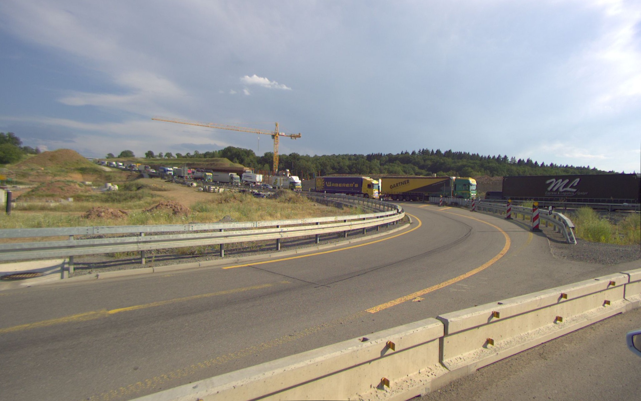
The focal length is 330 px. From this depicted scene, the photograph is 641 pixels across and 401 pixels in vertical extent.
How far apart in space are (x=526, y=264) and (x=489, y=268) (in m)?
1.28

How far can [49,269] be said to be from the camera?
23.4 feet

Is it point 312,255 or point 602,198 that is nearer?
point 312,255

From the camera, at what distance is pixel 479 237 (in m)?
13.6

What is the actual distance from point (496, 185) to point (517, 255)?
66712mm

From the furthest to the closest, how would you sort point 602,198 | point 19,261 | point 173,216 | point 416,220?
point 602,198 → point 416,220 → point 173,216 → point 19,261

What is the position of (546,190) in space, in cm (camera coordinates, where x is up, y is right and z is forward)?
(150, 2825, 4149)

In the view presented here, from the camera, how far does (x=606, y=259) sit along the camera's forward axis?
8732 mm

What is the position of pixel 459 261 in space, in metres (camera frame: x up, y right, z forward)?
(-1.40, 3.41, 8.22)

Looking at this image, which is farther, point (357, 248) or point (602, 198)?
point (602, 198)

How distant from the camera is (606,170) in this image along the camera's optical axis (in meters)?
37.3

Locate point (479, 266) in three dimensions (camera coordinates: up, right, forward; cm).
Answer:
(-142, 364, 766)

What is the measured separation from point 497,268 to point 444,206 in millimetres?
34593

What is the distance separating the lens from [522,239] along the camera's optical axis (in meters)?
12.9

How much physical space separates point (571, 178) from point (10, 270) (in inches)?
1937

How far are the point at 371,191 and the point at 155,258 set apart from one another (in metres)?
56.2

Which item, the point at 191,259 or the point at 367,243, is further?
the point at 367,243

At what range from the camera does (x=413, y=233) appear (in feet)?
49.5

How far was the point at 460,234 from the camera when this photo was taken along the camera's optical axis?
14.9 meters

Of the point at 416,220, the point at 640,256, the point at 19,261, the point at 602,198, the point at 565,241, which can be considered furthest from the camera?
the point at 602,198

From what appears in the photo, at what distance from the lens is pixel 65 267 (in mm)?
7038

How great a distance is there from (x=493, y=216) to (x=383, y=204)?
752 inches

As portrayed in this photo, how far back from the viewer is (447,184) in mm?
45366
